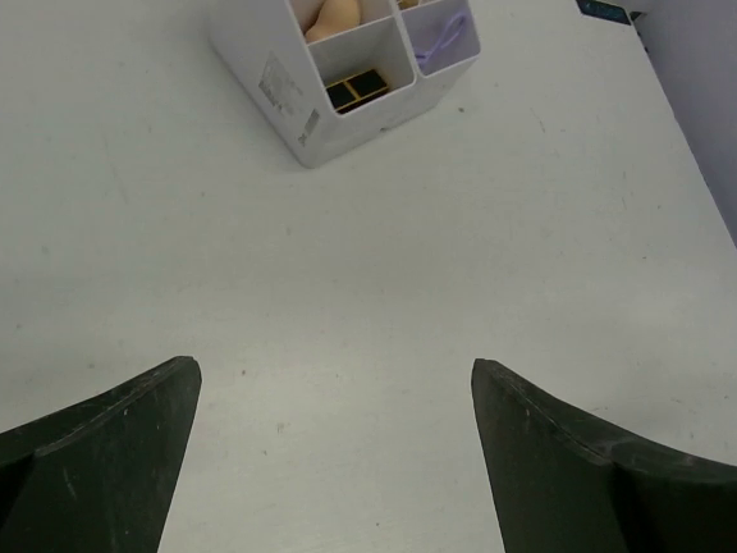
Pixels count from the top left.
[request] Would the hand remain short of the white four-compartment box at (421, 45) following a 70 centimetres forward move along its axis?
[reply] no
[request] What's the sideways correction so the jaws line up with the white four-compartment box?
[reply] Should be 6.3 centimetres to the right.
